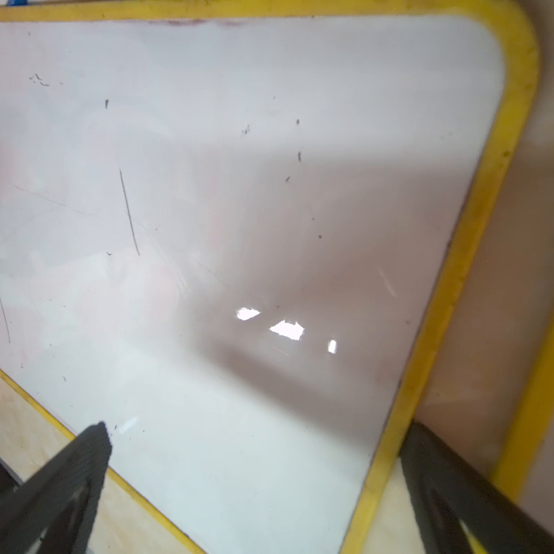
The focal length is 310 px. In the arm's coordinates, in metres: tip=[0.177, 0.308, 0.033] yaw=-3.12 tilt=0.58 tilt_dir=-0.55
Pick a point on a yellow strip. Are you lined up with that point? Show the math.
Yellow strip: pixel (525, 441)
Going straight down, the gripper lands at: (284, 404)
Offset right in the image ≈ 0.070 m
Offset up in the image ≈ 0.009 m (measured in the arm's xy plane; from this camera angle, the point appears below the landing spot)
Image right, in the arm's axes = (cos(yaw), sin(yaw)) = (cos(-3.12), sin(-3.12)) = (-1.000, -0.022)
Image up, in the arm's axes = (-sin(yaw), cos(yaw)) = (0.022, -1.000)
Move = offset right × image right + offset up × image up = 0.070 × (-1.000, -0.022) + 0.009 × (0.022, -1.000) = (-0.070, -0.011) m
Target = tip + move = (0.177, 0.308) + (-0.070, -0.011) = (0.107, 0.297) m
Distance to move = √((-0.070)² + (-0.011)²) = 0.071 m
Lined up (within 0.02 m)? 0.071 ≥ 0.02, so no
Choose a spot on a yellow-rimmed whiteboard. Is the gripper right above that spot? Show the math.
Yellow-rimmed whiteboard: pixel (226, 187)
Going straight down, the gripper lands at: (284, 404)
Offset right in the image ≈ -0.022 m
Offset up in the image ≈ 0.076 m
Image right, in the arm's axes = (cos(yaw), sin(yaw)) = (cos(-3.12), sin(-3.12)) = (-1.000, -0.022)
Image up, in the arm's axes = (-sin(yaw), cos(yaw)) = (0.022, -1.000)
Move = offset right × image right + offset up × image up = -0.022 × (-1.000, -0.022) + 0.076 × (0.022, -1.000) = (0.024, -0.076) m
Target = tip + move = (0.177, 0.308) + (0.024, -0.076) = (0.201, 0.232) m
Distance to move = √(0.024² + (-0.076)²) = 0.080 m
Lined up (within 0.02 m)? 0.080 ≥ 0.02, so no
